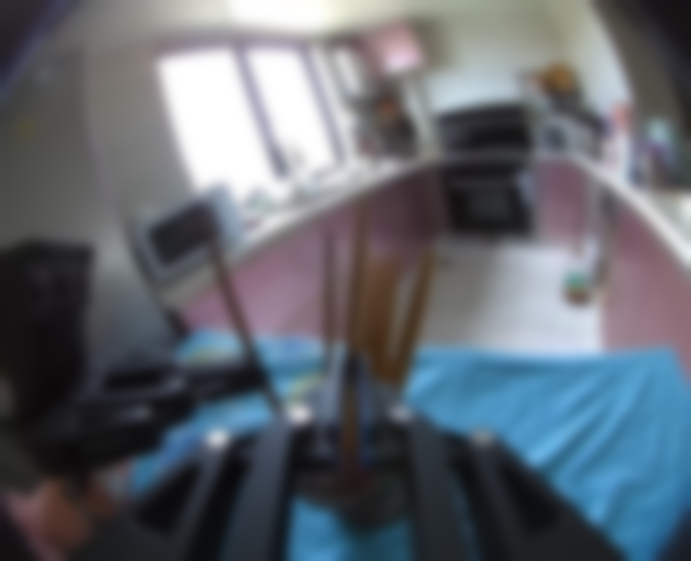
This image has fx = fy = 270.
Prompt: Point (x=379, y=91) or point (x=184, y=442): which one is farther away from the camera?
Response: Point (x=379, y=91).

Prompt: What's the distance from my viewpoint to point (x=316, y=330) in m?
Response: About 1.21 m.

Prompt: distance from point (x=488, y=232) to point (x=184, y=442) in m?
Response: About 2.42 m.

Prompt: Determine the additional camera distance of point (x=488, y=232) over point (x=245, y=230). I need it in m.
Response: About 0.83 m.

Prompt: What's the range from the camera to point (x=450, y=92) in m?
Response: About 1.86 m.

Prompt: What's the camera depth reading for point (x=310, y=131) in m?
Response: About 1.93 m.

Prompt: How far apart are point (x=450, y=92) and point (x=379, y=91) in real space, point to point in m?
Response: About 0.75 m.

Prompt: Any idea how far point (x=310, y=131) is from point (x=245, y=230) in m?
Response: About 1.33 m.

